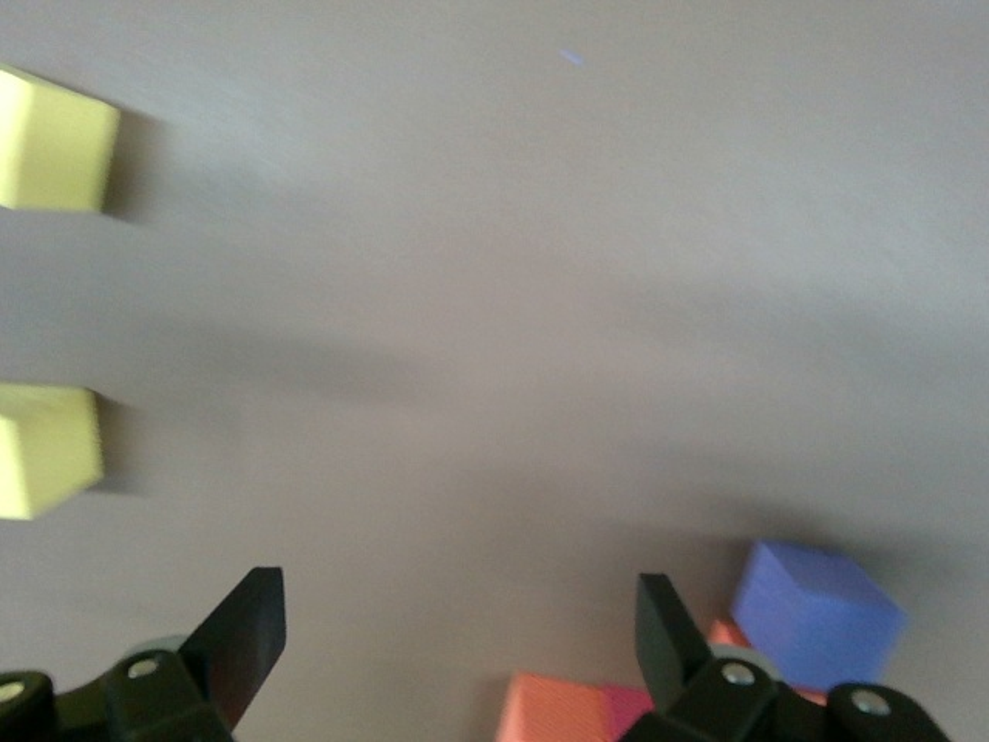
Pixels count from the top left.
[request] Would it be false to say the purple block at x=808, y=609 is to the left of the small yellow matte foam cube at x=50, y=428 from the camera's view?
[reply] Yes
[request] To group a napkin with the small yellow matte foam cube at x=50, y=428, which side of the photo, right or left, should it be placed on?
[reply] Left
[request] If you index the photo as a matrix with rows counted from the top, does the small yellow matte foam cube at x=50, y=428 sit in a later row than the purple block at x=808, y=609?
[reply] No
